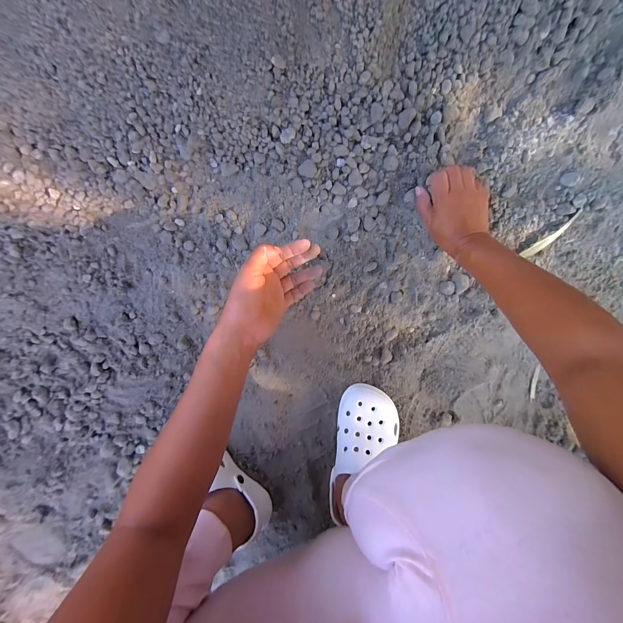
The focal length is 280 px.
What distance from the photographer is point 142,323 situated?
0.511m

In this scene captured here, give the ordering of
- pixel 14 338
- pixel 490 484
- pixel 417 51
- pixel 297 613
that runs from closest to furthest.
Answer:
pixel 490 484, pixel 297 613, pixel 417 51, pixel 14 338

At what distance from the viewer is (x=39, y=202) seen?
460mm

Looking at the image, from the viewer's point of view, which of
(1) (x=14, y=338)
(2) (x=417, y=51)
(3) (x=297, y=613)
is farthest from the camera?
(1) (x=14, y=338)

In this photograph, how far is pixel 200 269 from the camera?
0.486 meters

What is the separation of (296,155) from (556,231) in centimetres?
44.7

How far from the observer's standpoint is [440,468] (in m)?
0.176

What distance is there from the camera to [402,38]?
0.389 m

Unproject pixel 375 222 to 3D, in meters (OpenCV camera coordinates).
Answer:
(0.105, -0.145, 0.460)

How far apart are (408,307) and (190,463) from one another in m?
0.389

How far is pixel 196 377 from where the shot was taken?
30.2cm

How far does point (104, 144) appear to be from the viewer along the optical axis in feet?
1.434

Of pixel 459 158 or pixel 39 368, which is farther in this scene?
pixel 39 368

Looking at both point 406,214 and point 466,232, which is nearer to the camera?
point 466,232

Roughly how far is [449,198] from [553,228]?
0.725 ft

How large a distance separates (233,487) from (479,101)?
2.391 feet

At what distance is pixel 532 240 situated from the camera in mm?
480

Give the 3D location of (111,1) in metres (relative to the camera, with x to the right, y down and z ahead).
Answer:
(-0.236, -0.365, 0.333)

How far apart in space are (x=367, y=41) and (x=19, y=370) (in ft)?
2.547

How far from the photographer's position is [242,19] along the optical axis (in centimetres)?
33.8

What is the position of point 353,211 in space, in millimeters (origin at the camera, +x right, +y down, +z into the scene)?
(68, -162, 459)

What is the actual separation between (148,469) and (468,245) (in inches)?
18.84

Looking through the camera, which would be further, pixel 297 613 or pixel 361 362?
pixel 361 362
